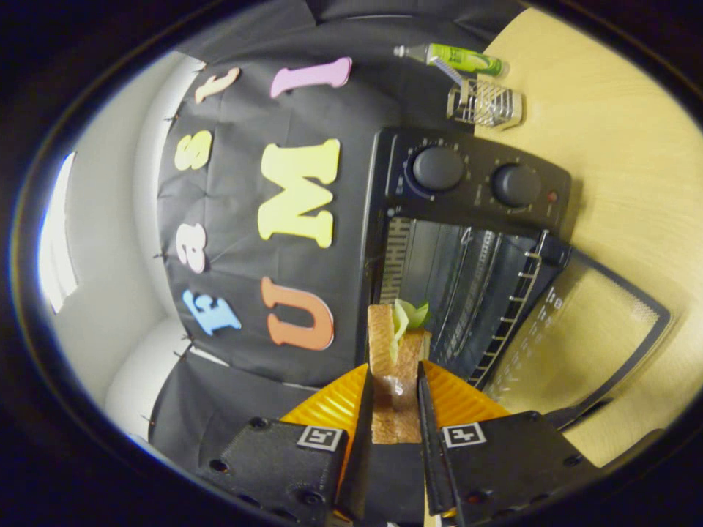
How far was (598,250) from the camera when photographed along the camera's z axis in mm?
114

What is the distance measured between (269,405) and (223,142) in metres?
1.339

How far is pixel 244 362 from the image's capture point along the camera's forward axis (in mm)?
1133

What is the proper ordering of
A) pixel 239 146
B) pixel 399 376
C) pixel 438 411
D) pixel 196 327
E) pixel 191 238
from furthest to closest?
pixel 196 327 > pixel 191 238 > pixel 239 146 > pixel 399 376 > pixel 438 411

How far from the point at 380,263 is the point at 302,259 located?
2.145 ft

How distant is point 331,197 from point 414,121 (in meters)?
0.352

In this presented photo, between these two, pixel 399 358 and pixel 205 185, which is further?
pixel 205 185

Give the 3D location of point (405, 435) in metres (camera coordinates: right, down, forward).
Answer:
(0.024, 0.106, 0.095)

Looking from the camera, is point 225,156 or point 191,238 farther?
point 191,238

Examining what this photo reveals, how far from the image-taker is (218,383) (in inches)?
39.53

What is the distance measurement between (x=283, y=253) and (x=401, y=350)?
76.0cm

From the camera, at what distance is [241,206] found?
844mm

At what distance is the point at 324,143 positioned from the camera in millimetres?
646

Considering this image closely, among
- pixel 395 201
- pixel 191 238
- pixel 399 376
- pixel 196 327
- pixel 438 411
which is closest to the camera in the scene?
pixel 438 411

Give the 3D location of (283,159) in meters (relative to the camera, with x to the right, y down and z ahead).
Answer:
(-0.242, -0.395, 0.719)

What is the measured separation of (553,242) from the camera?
14.0 centimetres

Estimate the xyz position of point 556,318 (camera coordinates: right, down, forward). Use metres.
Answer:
(0.194, 0.060, 0.162)

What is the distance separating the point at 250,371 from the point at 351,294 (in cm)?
90.7

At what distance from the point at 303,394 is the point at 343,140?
117.0 cm

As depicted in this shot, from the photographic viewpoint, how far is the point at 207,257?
3.257 ft

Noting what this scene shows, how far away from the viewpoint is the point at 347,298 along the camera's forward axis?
784 millimetres

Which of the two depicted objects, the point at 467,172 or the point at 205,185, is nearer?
the point at 467,172

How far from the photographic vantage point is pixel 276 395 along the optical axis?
945 mm
